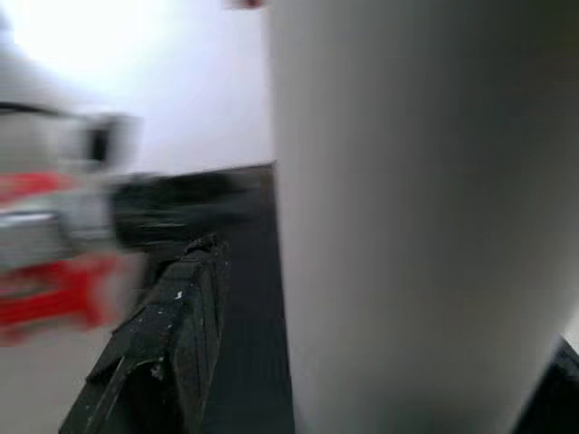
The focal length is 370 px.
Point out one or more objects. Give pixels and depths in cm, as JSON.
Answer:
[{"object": "gripped leg", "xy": [416, 218], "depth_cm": 4.8}]

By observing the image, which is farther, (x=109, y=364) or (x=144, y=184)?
(x=144, y=184)

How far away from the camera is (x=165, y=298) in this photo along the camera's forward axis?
0.072m

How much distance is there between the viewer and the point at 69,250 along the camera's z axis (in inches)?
10.62

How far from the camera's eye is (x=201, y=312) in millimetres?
74

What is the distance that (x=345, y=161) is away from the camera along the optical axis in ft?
0.161

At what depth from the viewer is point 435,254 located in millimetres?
49

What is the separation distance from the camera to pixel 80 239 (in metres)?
0.266

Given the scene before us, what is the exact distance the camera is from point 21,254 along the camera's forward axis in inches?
10.62

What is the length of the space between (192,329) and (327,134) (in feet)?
0.147

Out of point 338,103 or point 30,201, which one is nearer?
point 338,103

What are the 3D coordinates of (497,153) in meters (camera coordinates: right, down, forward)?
(0.026, -0.008, 0.046)

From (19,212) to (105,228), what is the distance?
0.062 meters

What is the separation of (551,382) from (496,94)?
0.050m

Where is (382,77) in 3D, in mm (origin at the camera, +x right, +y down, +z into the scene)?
(12, -18, 47)

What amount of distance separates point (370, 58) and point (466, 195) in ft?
0.072

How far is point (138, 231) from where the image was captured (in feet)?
0.890
